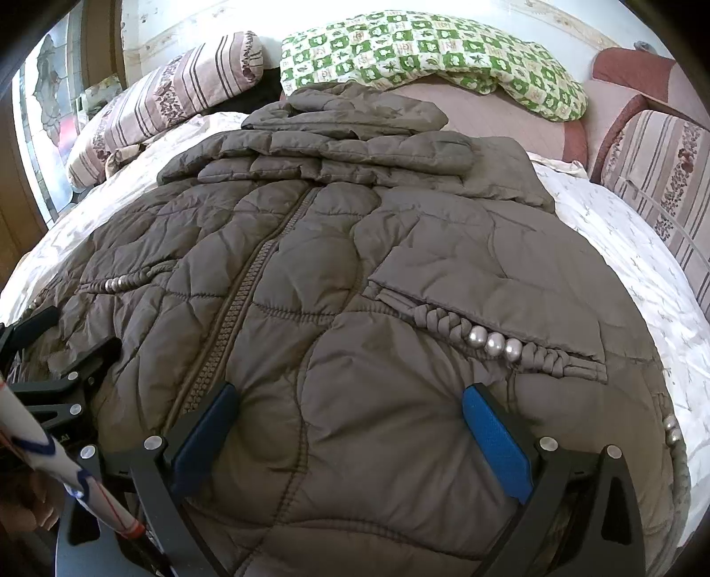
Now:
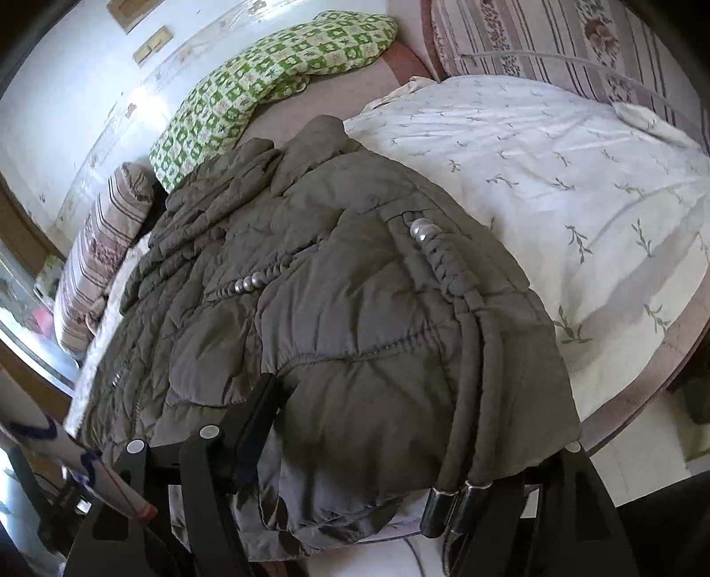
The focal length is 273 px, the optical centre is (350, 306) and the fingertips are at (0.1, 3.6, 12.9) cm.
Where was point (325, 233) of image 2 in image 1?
[603, 355]
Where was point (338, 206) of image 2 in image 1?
[600, 316]
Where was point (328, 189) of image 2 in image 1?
[576, 271]
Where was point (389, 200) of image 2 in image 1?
[648, 359]
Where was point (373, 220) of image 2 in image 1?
[643, 382]
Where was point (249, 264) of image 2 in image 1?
[496, 309]
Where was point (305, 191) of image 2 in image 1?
[549, 246]
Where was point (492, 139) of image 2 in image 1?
[655, 310]
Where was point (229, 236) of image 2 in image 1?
[399, 199]
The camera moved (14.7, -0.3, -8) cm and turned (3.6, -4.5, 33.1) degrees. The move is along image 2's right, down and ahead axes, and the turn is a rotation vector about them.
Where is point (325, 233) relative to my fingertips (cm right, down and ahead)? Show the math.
Same point in image 1: (603, 355)
Lens distortion: too large to triangulate
Depth by eye ≈ 16.4 cm
Right of the camera = (x − centre x) × depth ÷ focal length = (325 − 350) × 16.4 ÷ 273 = -1.5 cm
Down from the camera = (y − centre y) × depth ÷ focal length = (233 − 306) × 16.4 ÷ 273 = -4.4 cm
From the fingertips = (right, down, depth) − fingertips = (-1.5, -4.4, 16.4) − (0.1, 3.6, 12.9) = (-1.6, -8.0, 3.5) cm
Between the fingers? no
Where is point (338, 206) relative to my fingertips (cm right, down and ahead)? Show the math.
Same point in image 1: (600, 316)
Lens distortion: too large to triangulate
Depth by eye ≈ 18.4 cm
Right of the camera ≈ -0.9 cm
Down from the camera ≈ -7.1 cm
From the fingertips = (right, down, depth) − fingertips = (-0.9, -7.1, 18.4) − (0.1, 3.6, 12.9) = (-1.0, -10.7, 5.5) cm
Between the fingers? no
